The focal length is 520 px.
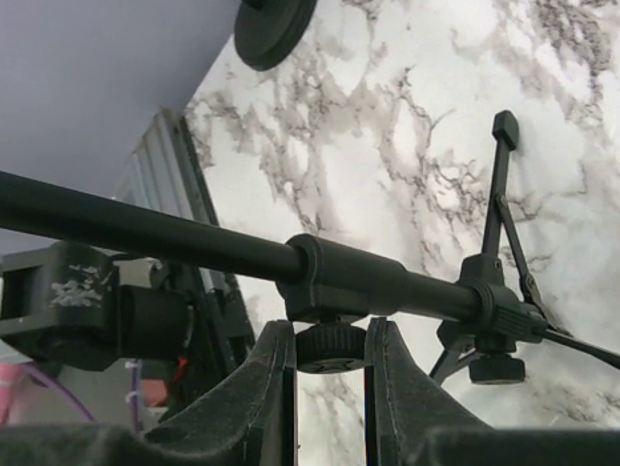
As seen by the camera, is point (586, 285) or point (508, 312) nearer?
point (508, 312)

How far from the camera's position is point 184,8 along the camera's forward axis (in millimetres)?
580

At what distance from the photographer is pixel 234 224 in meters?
0.47

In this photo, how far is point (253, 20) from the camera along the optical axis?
496mm

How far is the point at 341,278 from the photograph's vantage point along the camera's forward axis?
0.14 metres

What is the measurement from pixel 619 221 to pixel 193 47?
0.51 m

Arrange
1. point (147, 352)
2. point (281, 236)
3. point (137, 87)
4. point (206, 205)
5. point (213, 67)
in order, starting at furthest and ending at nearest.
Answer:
point (137, 87) > point (213, 67) > point (206, 205) > point (147, 352) > point (281, 236)

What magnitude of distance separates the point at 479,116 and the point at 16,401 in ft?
2.73

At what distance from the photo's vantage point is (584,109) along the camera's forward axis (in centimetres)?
25.2

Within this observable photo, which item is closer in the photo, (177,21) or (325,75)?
(325,75)

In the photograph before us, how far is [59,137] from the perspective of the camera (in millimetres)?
648

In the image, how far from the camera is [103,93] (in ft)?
2.04

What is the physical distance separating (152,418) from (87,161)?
13.48 inches

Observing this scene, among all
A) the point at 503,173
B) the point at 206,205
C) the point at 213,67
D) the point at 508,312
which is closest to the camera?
the point at 508,312

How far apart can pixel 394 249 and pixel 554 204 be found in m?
0.10

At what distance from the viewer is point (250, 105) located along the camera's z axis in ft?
1.64

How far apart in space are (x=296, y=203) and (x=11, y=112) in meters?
0.39

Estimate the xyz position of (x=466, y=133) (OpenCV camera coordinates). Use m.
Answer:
(0.092, -0.058, 0.304)

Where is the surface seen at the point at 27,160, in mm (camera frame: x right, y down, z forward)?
(-334, -85, 657)

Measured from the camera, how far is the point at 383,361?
0.10 metres

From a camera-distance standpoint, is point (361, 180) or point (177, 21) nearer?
point (361, 180)

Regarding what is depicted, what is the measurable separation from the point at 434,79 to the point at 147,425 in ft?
1.34

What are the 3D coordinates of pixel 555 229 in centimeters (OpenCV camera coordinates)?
(12.1, -0.2, 24.8)
